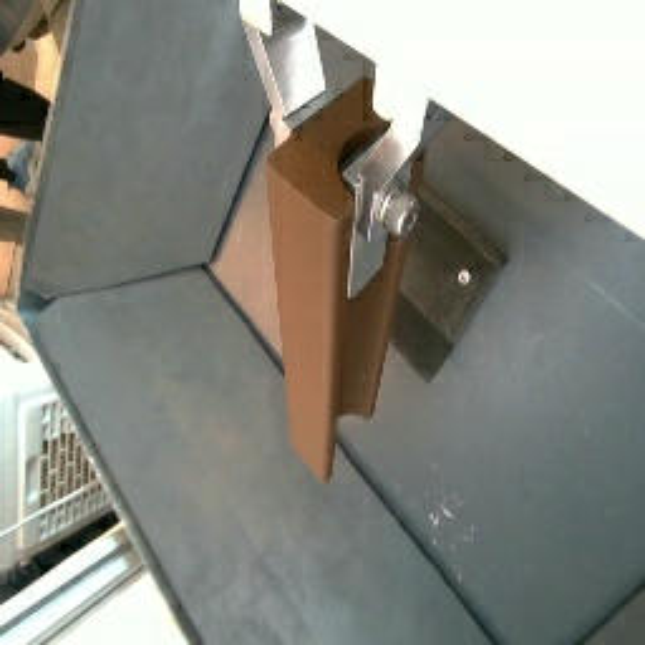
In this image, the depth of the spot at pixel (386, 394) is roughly 42.0 centimetres.
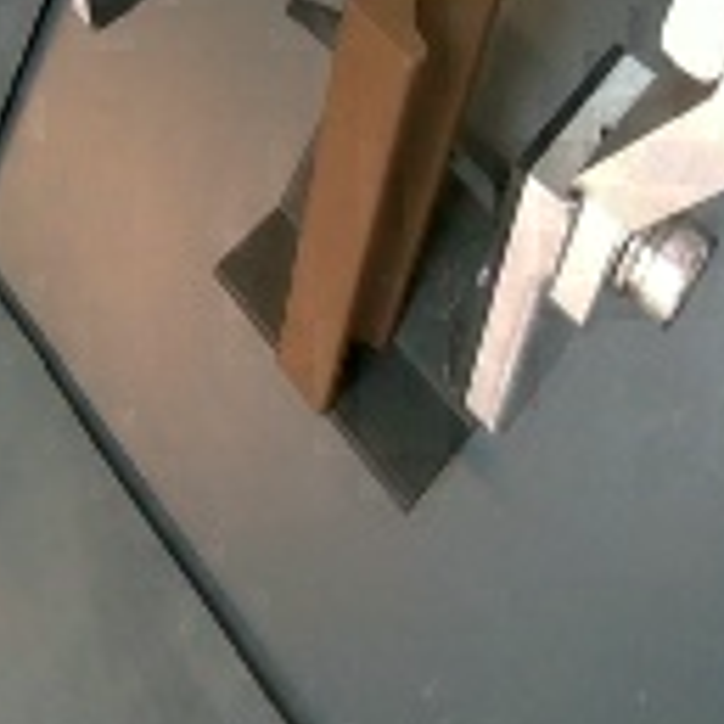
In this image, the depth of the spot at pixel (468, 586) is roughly 40.0 centimetres.
